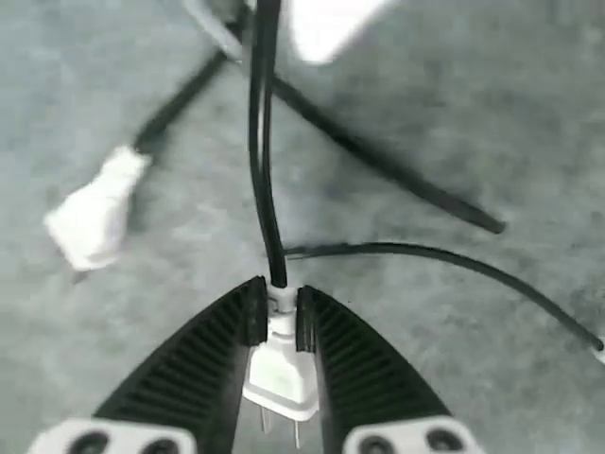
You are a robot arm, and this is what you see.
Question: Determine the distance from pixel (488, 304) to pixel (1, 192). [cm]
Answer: 18 cm

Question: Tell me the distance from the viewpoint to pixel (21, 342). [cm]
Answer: 18 cm

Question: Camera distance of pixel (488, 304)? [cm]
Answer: 16 cm

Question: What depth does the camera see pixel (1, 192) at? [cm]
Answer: 14 cm

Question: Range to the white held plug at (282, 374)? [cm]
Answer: 13 cm

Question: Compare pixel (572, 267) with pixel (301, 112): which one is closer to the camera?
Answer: Pixel (301, 112)

